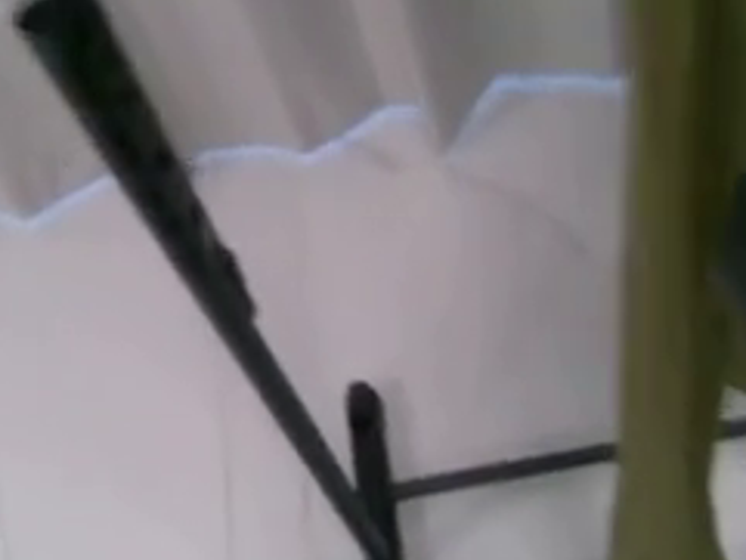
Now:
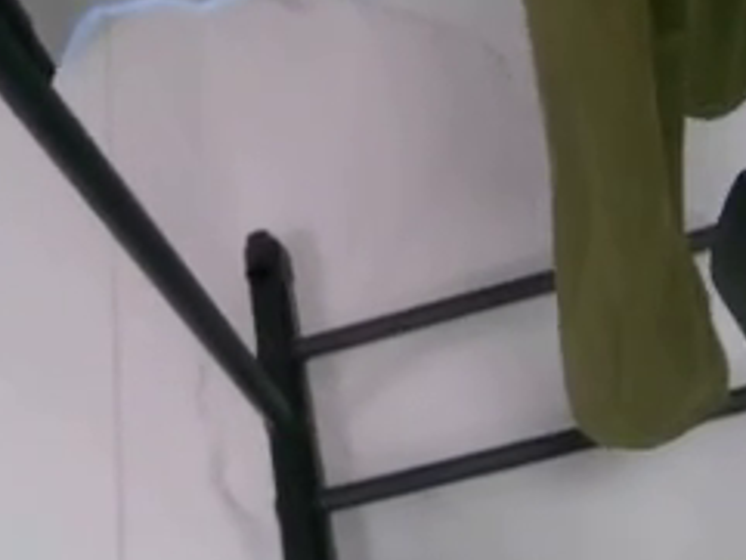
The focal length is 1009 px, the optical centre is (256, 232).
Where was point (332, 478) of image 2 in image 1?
out of view
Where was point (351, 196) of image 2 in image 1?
[438, 352]
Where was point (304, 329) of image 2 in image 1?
[397, 474]
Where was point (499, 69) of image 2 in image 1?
[572, 247]
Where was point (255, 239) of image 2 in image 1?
[355, 389]
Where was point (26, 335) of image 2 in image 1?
[146, 452]
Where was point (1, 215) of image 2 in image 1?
[121, 336]
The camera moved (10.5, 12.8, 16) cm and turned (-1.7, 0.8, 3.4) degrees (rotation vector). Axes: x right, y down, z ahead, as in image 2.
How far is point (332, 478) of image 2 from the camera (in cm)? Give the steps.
Match in image 1: out of view, so can't triangulate
Estimated depth ≈ 85.2 cm
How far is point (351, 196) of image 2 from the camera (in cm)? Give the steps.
Match in image 1: (438, 352)
Lens distortion: small
With the camera's turn undone = (438, 352) rotated by (1.7, -0.8, -3.4) degrees = (429, 311)
Parallax in y = 311 - 196 = 115 px
Pixels from centre = 311 - 232 = 79 px
Depth = (focal length * move down - pixels from centre * move ahead) / parallax = (1009 * 12.8 - 79 * 16) / 115 = (12915.2 - 1264) / 115 = 11651.2 / 115 = 101.3 cm
